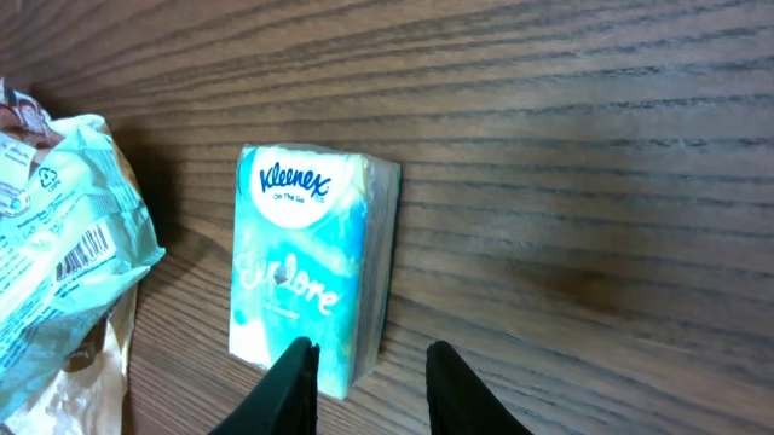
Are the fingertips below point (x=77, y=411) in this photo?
No.
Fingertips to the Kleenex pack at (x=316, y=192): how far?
Close to 5.2 centimetres.
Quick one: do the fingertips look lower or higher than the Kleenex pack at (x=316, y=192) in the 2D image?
In the 2D image, the fingertips appear lower than the Kleenex pack at (x=316, y=192).
